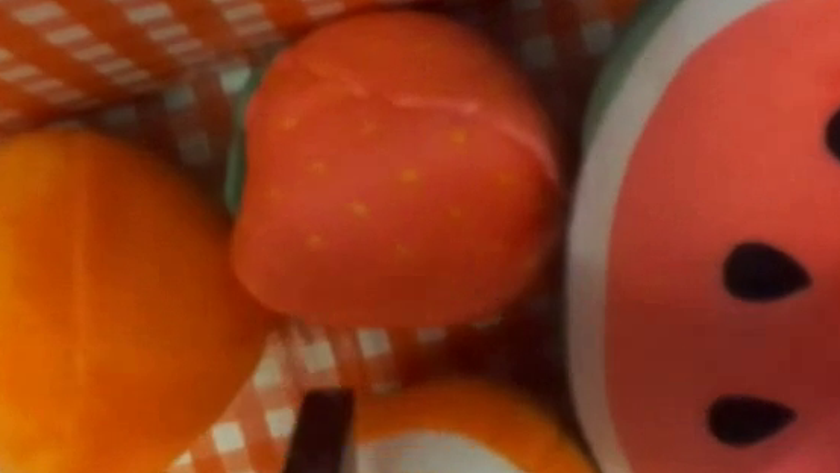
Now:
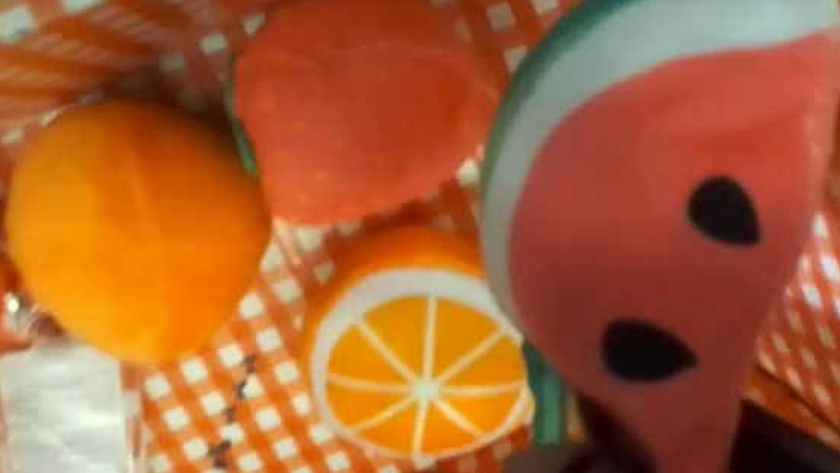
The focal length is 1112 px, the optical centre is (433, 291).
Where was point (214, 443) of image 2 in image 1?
out of view
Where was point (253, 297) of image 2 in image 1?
[232, 426]
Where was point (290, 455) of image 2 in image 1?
out of view
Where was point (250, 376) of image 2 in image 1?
out of view
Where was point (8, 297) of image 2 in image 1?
out of view
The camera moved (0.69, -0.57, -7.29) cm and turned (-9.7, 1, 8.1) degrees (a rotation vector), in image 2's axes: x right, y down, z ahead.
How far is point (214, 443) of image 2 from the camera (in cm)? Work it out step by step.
Match in image 1: out of view, so can't triangulate
Estimated depth ≈ 29.3 cm
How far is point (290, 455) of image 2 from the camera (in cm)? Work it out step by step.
Match in image 1: out of view, so can't triangulate
Estimated depth ≈ 29.6 cm
